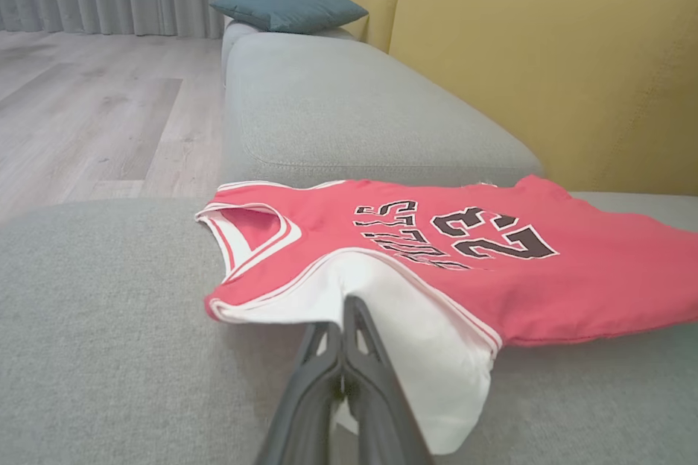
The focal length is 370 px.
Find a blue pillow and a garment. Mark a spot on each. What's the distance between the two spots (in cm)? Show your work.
Blue pillow: at (305, 13), depth ~ 135.9 cm
Garment: at (344, 235), depth ~ 27.9 cm
Gap across the image ~ 97.8 cm
Depth gap = 135.9 - 27.9 = 108.0 cm
Total distance = sqrt(gap across the image**2 + depth gap**2) = sqrt(97.8**2 + 108.0**2) = 145.7 cm
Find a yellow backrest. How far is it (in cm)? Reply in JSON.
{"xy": [629, 78], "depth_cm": 54.5}
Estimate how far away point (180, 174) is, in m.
1.157
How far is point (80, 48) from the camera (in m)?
2.341
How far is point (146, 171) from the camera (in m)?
1.146
